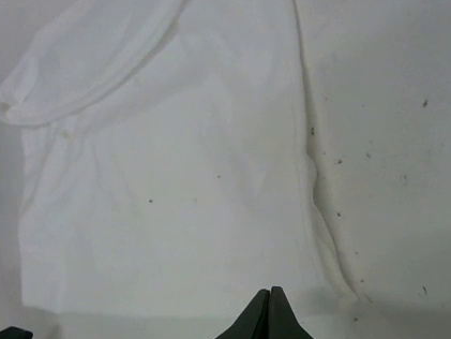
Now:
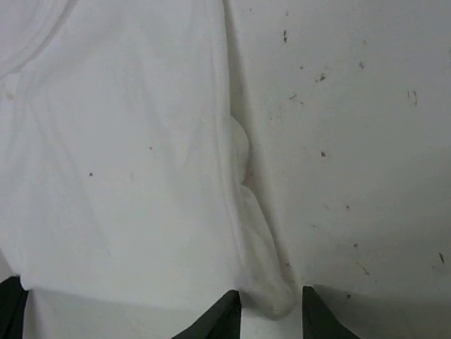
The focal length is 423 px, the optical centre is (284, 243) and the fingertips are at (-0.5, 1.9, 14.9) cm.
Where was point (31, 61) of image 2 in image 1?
[94, 105]
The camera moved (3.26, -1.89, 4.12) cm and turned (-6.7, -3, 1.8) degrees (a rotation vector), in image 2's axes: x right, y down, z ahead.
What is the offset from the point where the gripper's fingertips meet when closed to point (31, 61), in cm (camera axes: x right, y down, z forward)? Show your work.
Same point in image 1: (94, 105)
Lens distortion: small
Without the rotation = (94, 105) rotated by (6.7, 3, -1.8) degrees = (107, 58)
Parallax in x = 107 - 31 = 76 px
Pixels from centre = 107 - 284 = -177 px
Depth = (focal length * move right - pixels from centre * move ahead) / parallax = (423 * 3.26 - (-177) * 4.12) / 76 = (1378.98 - (-729.24)) / 76 = 2108.22 / 76 = 27.7 cm
Right of the camera ≈ -16.8 cm
Down from the camera ≈ -12.1 cm
Offset = (right, down, depth) - fingertips = (-16.8, -12.1, 27.7) - (-0.5, 1.9, 14.9) = (-16.3, -14.0, 12.8) cm
Is that point where the fingertips would close? no
